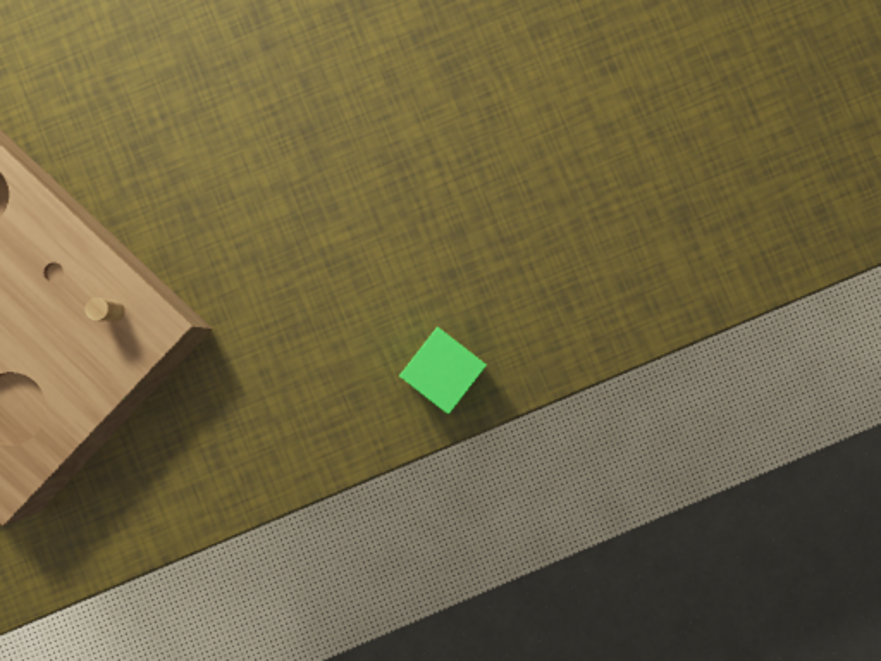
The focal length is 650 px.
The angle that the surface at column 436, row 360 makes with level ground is 0°.
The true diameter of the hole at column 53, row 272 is 1.1 centimetres.
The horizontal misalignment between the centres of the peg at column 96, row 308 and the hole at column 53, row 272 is 4.1 centimetres.
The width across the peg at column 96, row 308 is 1.2 centimetres.
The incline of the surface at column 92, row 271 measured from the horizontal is 0°.
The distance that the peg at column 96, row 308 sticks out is 1.9 centimetres.
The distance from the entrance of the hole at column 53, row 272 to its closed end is 0.4 centimetres.
